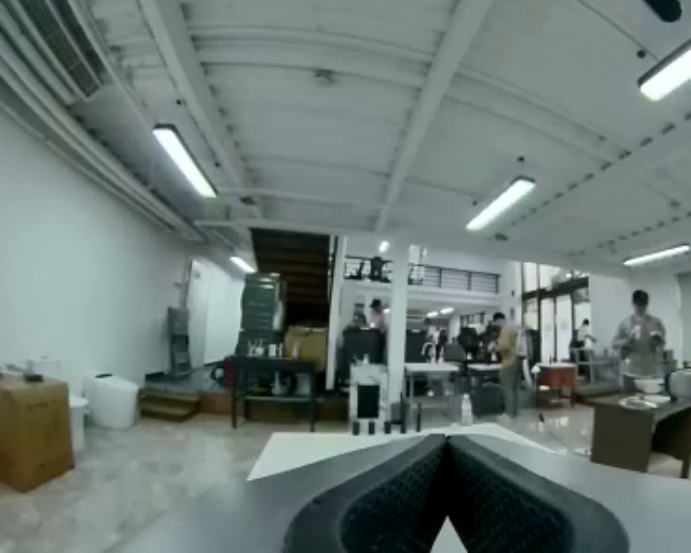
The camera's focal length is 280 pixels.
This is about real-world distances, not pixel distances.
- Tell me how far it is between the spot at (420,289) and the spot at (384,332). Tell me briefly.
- Estimated: 1.65 meters.
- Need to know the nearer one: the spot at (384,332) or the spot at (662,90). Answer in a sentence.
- It looks like the spot at (662,90) is nearer.
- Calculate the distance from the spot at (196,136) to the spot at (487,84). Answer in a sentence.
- It's about 2.67 meters.
